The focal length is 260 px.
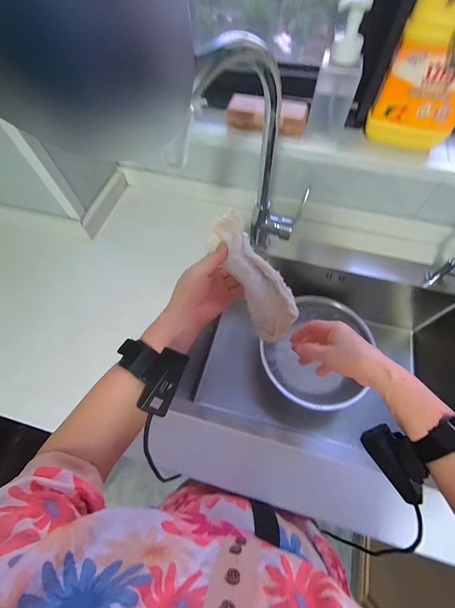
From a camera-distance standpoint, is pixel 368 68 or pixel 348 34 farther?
pixel 368 68

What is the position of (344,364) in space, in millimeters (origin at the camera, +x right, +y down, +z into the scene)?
(143, 74, 315)

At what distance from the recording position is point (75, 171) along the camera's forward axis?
0.561 m

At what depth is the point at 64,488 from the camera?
228 millimetres

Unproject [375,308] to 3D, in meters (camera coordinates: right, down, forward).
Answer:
(0.444, 0.013, 0.772)

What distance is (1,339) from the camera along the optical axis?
71.5cm

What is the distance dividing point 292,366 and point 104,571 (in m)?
0.511

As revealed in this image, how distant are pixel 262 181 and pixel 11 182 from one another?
604 millimetres

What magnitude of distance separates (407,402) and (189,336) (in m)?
0.256

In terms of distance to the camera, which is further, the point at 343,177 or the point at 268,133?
the point at 343,177

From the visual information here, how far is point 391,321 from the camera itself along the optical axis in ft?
2.432

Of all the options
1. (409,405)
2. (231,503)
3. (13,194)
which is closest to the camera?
(409,405)

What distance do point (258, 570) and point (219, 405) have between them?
1.399 feet

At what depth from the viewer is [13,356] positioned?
0.743 metres

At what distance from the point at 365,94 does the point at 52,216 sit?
83.0 cm

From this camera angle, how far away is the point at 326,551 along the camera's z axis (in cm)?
33.8

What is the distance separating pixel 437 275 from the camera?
560 millimetres

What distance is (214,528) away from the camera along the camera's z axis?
27.8 cm

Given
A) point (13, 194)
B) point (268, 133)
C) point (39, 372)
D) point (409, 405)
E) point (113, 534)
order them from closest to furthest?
point (113, 534) < point (409, 405) < point (268, 133) < point (13, 194) < point (39, 372)

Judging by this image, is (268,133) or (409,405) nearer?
(409,405)

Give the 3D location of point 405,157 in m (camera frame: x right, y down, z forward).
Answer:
(0.357, -0.293, 0.518)

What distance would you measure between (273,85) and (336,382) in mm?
579

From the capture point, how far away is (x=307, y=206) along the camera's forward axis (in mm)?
648
